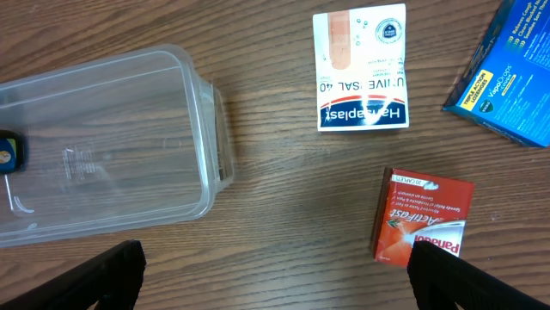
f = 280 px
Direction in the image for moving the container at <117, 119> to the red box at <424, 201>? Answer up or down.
down
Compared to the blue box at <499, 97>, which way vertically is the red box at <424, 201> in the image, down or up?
down
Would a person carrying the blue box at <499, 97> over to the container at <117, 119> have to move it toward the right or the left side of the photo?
left
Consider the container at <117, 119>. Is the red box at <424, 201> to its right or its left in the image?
right
